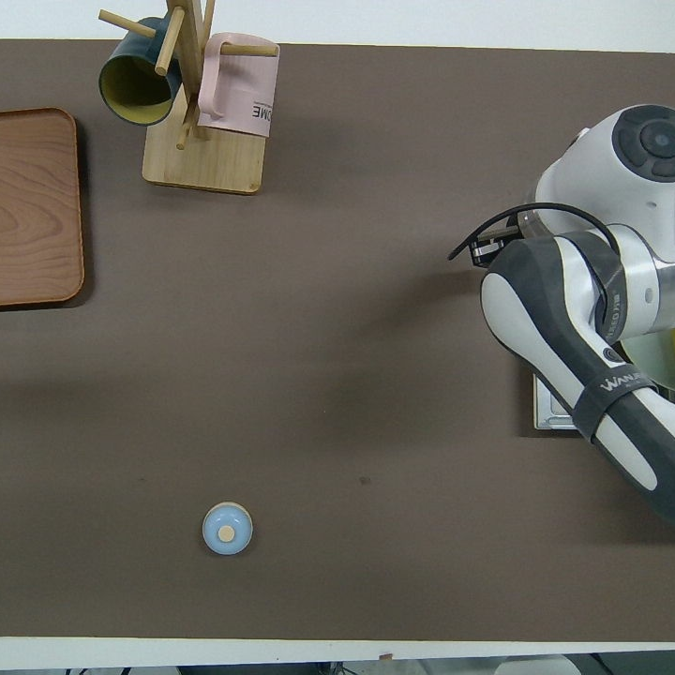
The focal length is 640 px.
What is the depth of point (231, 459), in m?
0.841
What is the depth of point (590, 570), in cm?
82.5
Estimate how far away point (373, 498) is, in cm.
83.9
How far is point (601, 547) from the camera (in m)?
0.832
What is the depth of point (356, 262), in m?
0.861
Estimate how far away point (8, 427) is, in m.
0.841
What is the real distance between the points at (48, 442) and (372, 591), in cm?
46.4
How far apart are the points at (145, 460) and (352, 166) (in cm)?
48.6
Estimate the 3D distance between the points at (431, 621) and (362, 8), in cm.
82.8
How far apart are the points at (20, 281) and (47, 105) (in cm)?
24.6
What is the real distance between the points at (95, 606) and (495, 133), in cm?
82.7
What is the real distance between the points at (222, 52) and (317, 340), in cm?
37.4
